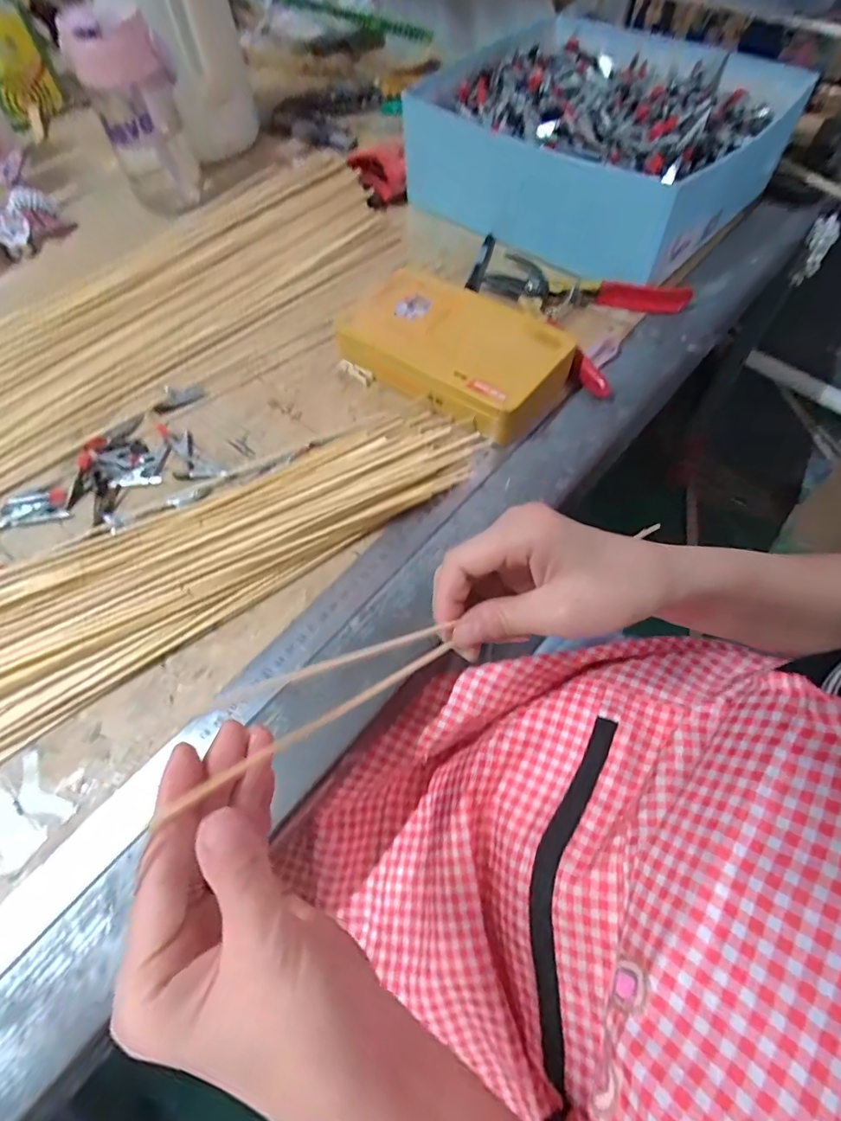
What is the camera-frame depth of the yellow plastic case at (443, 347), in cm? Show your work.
Edges: (359, 303), (557, 406)
Actual size across the line of sight ≈ 18.7 cm
Size in the image = √((557 - 359)² + (406 - 303)²) = 223 px
Focal length ≈ 510 px
Distance from the camera = focal length × actual size / size in the image = 510 × 18.7 / 223 = 42.8 cm
